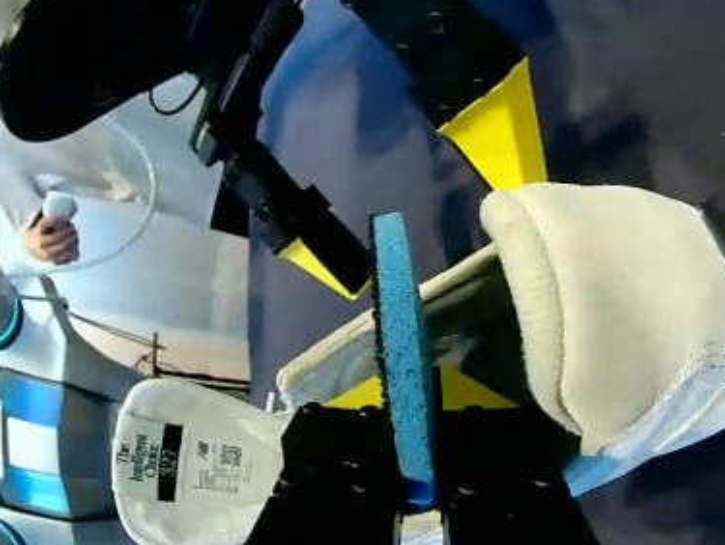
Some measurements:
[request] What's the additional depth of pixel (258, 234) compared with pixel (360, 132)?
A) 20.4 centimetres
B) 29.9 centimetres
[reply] A
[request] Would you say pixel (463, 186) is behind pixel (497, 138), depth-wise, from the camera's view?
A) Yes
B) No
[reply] A
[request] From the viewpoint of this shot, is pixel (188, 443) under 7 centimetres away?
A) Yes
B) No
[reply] B
